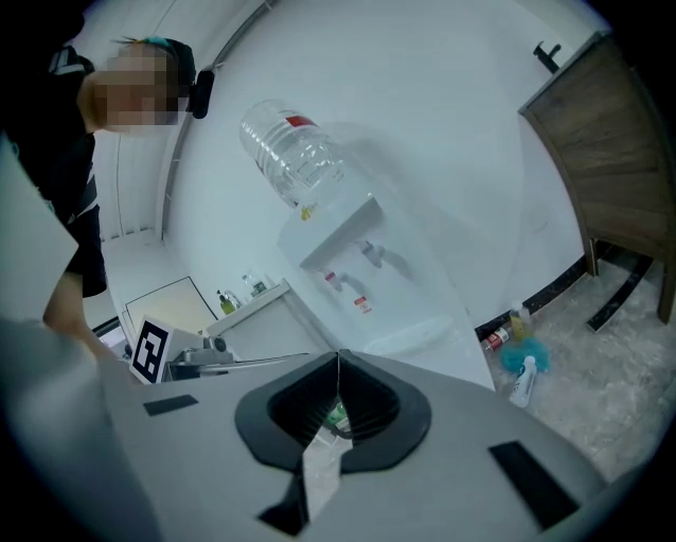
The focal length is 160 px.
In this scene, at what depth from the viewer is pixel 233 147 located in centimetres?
73.7

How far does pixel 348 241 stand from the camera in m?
0.357

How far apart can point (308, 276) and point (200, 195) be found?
54.41 inches

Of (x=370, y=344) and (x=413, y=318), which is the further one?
(x=370, y=344)

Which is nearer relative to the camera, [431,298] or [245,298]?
[431,298]

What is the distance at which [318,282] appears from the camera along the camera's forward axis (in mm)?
411

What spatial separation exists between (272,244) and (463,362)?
95.1 cm

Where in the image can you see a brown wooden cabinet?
(608, 160)

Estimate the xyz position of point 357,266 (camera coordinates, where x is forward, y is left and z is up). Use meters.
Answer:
(0.369, -0.046, 0.010)

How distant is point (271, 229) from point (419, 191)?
28.52 inches

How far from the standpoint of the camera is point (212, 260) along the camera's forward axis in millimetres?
1218

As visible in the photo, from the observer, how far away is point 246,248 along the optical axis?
0.953 meters

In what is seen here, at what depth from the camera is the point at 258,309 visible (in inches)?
28.60

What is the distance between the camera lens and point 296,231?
1.209ft

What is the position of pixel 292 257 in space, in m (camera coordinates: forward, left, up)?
(0.399, 0.115, 0.035)

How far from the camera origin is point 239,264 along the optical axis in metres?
1.039

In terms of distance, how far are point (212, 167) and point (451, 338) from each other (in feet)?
5.157

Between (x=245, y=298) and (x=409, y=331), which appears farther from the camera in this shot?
(x=245, y=298)
